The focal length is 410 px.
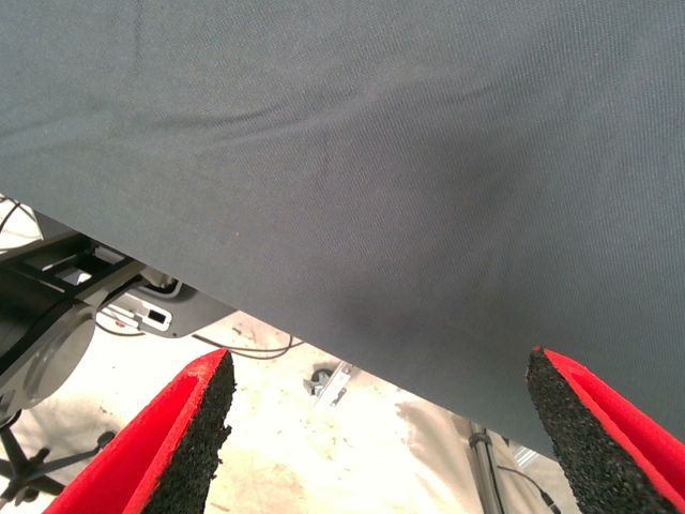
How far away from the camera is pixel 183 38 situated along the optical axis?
0.15m

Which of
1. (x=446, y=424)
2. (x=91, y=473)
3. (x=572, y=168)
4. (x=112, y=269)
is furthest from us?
(x=446, y=424)

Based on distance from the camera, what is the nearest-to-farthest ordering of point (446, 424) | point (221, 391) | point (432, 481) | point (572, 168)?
point (221, 391)
point (572, 168)
point (432, 481)
point (446, 424)

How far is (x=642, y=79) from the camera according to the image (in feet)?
0.47

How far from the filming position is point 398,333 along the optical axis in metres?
0.20

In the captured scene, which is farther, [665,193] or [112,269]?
[112,269]

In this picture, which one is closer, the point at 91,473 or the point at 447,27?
the point at 91,473

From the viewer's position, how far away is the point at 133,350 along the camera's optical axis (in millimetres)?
1735

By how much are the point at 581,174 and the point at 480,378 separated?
11.0cm

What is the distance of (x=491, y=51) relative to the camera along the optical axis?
0.14 metres

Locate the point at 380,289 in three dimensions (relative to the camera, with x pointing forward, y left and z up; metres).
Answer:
(0.192, -0.017, -0.011)

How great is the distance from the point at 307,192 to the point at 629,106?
0.405ft

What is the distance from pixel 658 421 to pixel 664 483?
0.20 m

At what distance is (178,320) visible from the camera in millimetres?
1038

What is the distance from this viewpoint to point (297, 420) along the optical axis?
1.90m

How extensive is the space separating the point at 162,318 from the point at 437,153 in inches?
40.76

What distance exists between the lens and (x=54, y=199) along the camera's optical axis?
7.17 inches

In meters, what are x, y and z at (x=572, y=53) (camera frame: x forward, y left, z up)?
(0.139, -0.078, 0.073)

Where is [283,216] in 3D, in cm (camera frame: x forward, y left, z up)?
(17.8, 2.6, 2.1)

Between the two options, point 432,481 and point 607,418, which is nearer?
point 607,418

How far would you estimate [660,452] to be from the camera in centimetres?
6.6

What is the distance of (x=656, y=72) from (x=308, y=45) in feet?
0.40

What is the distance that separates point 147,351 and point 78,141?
177.3cm
